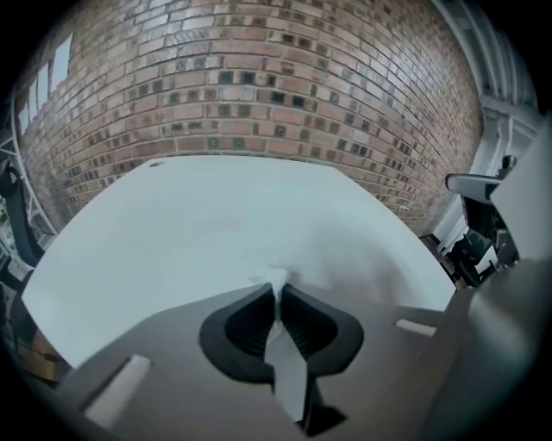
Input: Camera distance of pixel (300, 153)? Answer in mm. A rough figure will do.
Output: 508
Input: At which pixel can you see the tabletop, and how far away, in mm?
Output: (216, 215), 185 millimeters
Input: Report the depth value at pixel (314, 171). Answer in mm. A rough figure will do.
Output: 431
